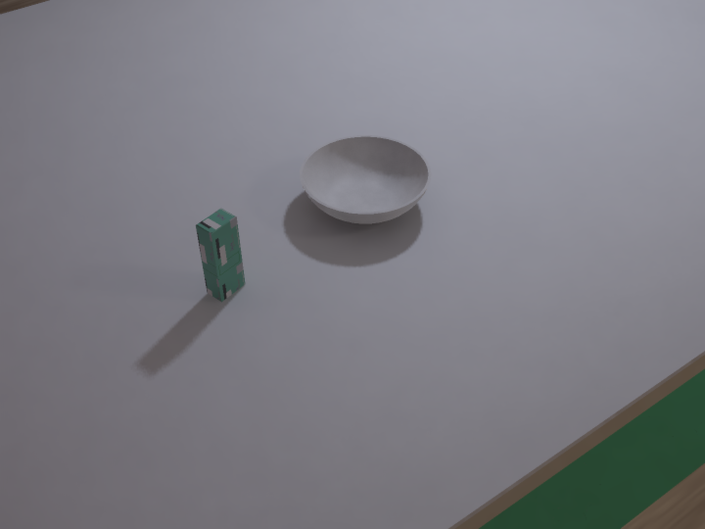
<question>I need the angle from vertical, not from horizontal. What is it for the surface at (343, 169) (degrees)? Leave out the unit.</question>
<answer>50</answer>
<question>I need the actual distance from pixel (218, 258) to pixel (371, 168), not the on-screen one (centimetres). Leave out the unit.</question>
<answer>24.1</answer>
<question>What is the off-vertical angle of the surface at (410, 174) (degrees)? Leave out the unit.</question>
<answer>41</answer>
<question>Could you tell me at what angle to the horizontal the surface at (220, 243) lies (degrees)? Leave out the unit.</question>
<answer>90</answer>
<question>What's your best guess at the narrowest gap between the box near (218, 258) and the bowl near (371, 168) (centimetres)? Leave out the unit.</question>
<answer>10.3</answer>
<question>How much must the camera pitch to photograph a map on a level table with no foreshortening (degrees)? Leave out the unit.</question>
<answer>48</answer>
